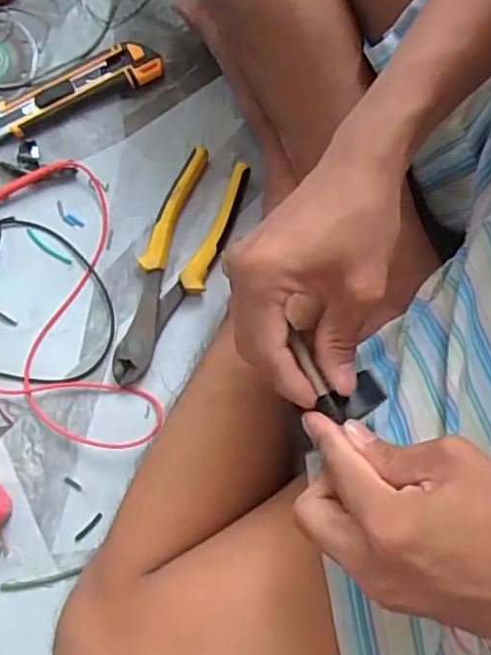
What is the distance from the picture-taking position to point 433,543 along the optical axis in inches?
10.40

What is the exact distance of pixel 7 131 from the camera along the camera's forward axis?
0.508m

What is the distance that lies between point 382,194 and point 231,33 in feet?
0.666

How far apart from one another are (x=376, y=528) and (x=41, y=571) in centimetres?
31.2

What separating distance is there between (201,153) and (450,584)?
36.2cm

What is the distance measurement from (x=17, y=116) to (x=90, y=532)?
0.340m

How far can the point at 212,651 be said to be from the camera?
342 millimetres

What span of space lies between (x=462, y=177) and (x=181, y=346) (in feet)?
0.810

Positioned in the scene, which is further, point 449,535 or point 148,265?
point 148,265

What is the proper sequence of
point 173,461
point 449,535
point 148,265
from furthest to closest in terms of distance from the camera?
point 148,265 → point 173,461 → point 449,535

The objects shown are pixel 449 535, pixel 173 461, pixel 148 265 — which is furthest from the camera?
pixel 148 265

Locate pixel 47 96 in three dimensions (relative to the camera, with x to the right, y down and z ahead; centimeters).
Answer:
(-16.9, -19.7, 50.9)

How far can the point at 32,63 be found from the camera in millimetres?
526

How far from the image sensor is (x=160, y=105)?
20.88 inches

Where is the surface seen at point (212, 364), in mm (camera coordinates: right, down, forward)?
(-23, 23, 422)

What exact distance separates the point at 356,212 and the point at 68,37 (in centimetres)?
37.5

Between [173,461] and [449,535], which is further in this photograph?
[173,461]

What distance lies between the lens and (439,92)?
313mm

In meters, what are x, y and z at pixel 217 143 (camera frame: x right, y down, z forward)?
(-0.025, -0.161, 0.529)

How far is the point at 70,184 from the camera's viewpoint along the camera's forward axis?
0.515m

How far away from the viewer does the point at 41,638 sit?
0.474 metres

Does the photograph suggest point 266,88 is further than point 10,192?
No

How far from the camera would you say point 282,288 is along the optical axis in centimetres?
30.1
